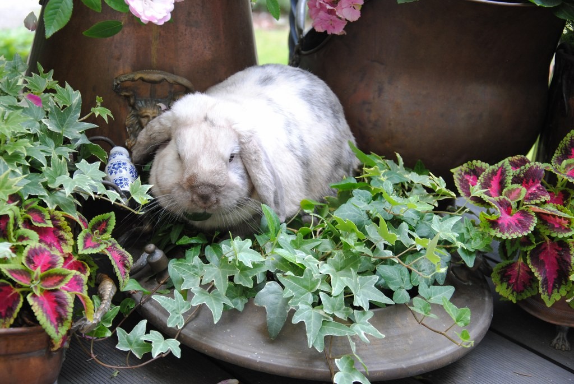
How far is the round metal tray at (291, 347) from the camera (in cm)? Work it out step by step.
Opposite edges: (151, 323), (490, 287)
Physical size: about 32.6 cm
Apparent size = sqrt((490 - 151)^2 + (323 - 287)^2) = 341 px
Focal length: about 1010 px
Depth = focal length * physical size / apparent size = 1010 * 32.6 / 341 = 96.6 cm
